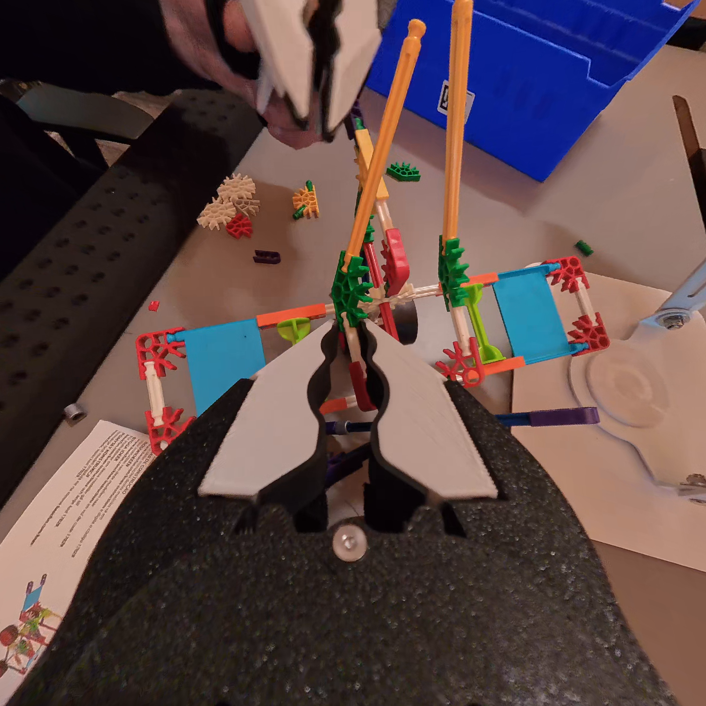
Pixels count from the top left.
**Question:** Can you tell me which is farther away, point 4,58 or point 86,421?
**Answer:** point 4,58

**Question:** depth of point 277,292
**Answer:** approx. 25.9 centimetres

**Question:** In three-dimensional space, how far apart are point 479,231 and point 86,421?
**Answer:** approx. 37.1 centimetres

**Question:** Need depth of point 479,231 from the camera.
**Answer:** approx. 30.1 centimetres

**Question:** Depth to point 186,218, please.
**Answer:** approx. 27.3 centimetres

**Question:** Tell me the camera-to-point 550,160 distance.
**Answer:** approx. 31.2 centimetres

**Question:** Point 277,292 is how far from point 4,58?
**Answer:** approx. 30.0 centimetres

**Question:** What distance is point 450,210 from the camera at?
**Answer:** approx. 13.1 centimetres

